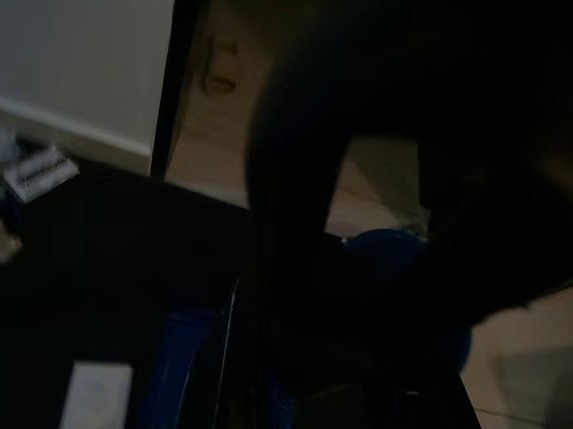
(1) I'd like the distance from the camera to point (74, 375). I need it in cm.
Solution: roughly 64.7 cm
(2) Let me know the depth of point (377, 232). I need it in cm.
Solution: roughly 69.5 cm
(3) Does point (194, 120) fall at a range of less than 220 cm from the camera? (yes/no)
Solution: yes
(4) I want to know how far point (508, 401) is from the camera. I need it in cm.
Solution: roughly 92.6 cm
(5) How far back from the lens is point (81, 421) (cm)?
Solution: roughly 62.6 cm
(6) Is it the case that point (137, 396) is closer to the camera than point (62, 148)? (yes/no)
Solution: yes
